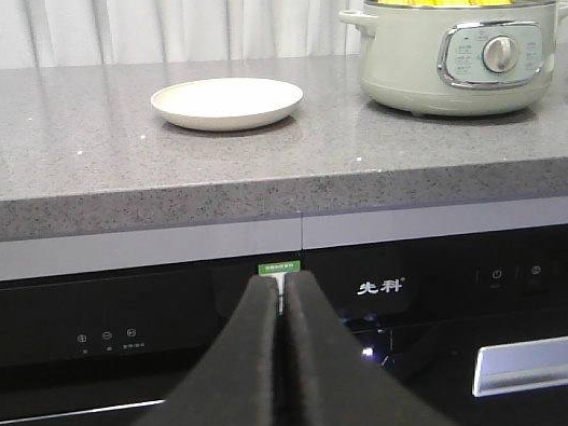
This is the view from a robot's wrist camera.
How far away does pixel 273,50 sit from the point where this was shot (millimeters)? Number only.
1089
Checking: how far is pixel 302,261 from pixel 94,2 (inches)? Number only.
29.2
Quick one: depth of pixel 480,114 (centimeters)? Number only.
64.2
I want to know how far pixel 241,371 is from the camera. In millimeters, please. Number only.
80
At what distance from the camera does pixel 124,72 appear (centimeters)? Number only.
97.4
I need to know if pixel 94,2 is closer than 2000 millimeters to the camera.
yes
